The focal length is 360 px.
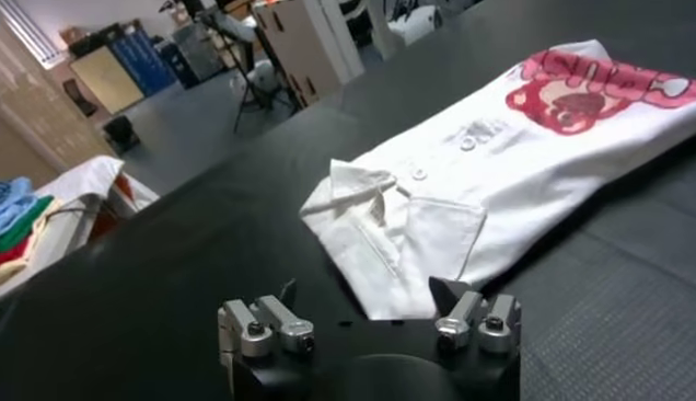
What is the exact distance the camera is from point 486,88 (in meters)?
0.343

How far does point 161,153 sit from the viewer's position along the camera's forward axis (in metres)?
3.729

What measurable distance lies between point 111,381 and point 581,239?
1.273 ft

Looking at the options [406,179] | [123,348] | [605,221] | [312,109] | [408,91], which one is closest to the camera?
[605,221]

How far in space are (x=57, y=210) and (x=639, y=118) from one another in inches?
37.04

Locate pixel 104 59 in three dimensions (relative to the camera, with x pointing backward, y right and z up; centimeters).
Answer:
(-615.8, -419.4, 241.6)

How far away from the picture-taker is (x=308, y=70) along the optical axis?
1.565m

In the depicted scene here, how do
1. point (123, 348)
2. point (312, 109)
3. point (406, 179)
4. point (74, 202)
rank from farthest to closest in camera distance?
point (74, 202) > point (312, 109) > point (123, 348) > point (406, 179)

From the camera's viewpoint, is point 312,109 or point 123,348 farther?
point 312,109

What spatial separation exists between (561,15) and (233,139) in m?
2.961

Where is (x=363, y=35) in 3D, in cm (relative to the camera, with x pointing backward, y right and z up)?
(-316.2, 14.0, 144.9)

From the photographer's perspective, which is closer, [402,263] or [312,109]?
[402,263]

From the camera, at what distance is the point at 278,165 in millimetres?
480

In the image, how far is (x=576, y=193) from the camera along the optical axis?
0.233 metres

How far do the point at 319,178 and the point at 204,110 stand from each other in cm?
441.5

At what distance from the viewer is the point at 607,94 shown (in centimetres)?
27.6

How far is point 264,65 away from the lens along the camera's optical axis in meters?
3.370

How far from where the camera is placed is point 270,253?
35.0cm

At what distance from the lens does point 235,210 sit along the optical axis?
17.21 inches

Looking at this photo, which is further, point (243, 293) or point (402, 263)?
point (243, 293)

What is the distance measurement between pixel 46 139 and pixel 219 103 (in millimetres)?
2635

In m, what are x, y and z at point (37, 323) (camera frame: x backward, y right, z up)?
(-0.432, -0.375, -0.149)

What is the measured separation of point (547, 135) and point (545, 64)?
92 millimetres
